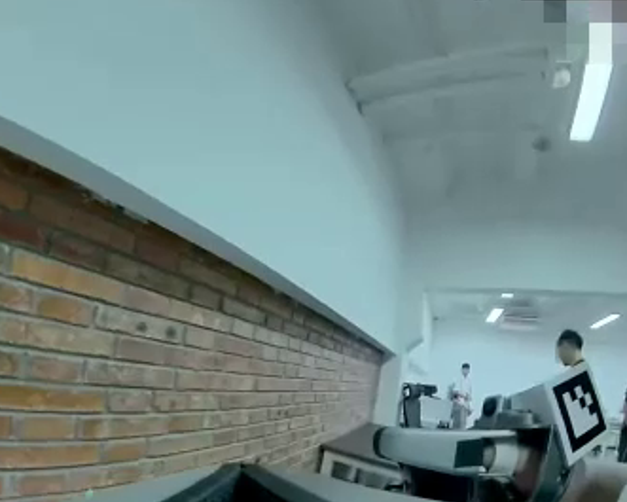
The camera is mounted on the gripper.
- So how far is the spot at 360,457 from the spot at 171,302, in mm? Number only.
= 1320
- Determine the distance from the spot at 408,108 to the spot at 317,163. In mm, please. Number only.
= 1506
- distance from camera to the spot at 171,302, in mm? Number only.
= 631
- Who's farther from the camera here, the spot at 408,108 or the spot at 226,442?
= spot at 408,108
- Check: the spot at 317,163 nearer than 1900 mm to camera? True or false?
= true
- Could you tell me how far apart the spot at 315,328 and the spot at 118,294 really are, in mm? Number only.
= 997
